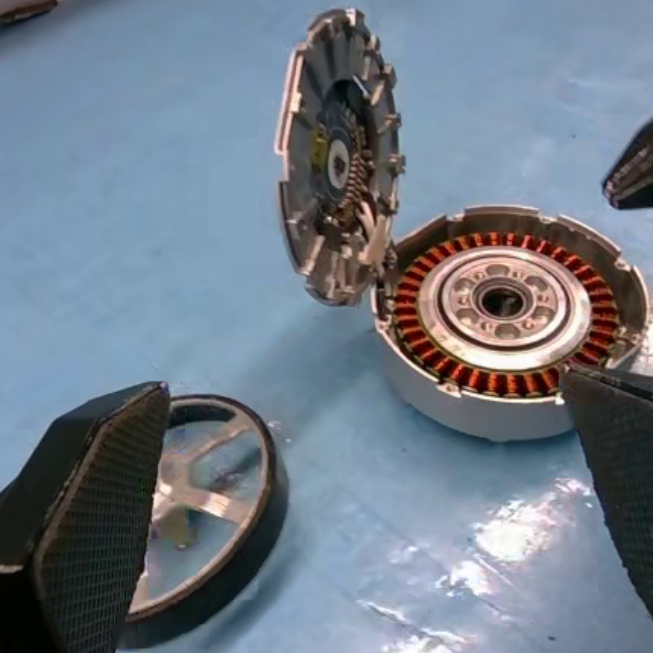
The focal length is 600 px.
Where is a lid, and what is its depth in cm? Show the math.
Pixel: (339, 117)
Endpoints: (334, 9), (345, 304)
Size in pixels = √((345 − 334)² + (304 − 9)²) = 295 px
Physical size ≈ 9.1 cm
Distance from the camera = focal length × physical size / size in pixels = 600 × 9.1 / 295 = 18.5 cm
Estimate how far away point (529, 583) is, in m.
0.196
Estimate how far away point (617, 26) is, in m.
0.376
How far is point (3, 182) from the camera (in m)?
0.355
